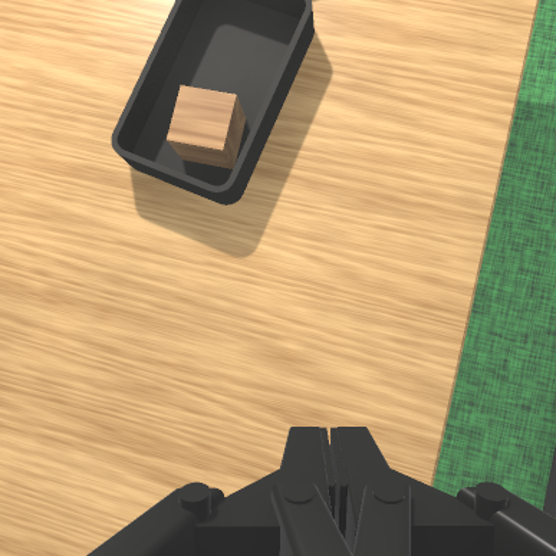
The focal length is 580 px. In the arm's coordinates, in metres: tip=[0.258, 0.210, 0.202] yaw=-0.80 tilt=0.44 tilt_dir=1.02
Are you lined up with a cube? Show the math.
Cube: pixel (207, 127)
Where the gripper would land: (338, 388)
Gap right in the picture ≈ -0.077 m
Gap up in the picture ≈ 0.158 m
Picture right, in the arm's axes = (cos(yaw), sin(yaw)) = (cos(-0.80), sin(-0.80)) = (0.697, -0.717)
Picture up, in the arm's axes = (-sin(yaw), cos(yaw)) = (0.717, 0.697)
Move = gap right * picture right + gap up * picture up = -0.077 * (0.697, -0.717) + 0.158 * (0.717, 0.697) = (0.060, 0.165) m
New position = tip + move = (0.258, 0.210) + (0.060, 0.165) = (0.318, 0.375) m
Length of the move = sqrt(0.060^2 + 0.165^2) = 0.176 m
Lined up (within 0.02 m)? 0.176 >= 0.02, so no
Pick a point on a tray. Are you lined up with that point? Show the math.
Tray: pixel (219, 52)
Where the gripper would land: (338, 388)
Gap right in the picture ≈ -0.079 m
Gap up in the picture ≈ 0.227 m
Picture right, in the arm's axes = (cos(yaw), sin(yaw)) = (cos(-0.80), sin(-0.80)) = (0.697, -0.717)
Picture up, in the arm's axes = (-sin(yaw), cos(yaw)) = (0.717, 0.697)
Move = gap right * picture right + gap up * picture up = -0.079 * (0.697, -0.717) + 0.227 * (0.717, 0.697) = (0.108, 0.215) m
New position = tip + move = (0.258, 0.210) + (0.108, 0.215) = (0.366, 0.425) m
Length of the move = sqrt(0.108^2 + 0.215^2) = 0.241 m
Lined up (within 0.02 m)? 0.241 >= 0.02, so no
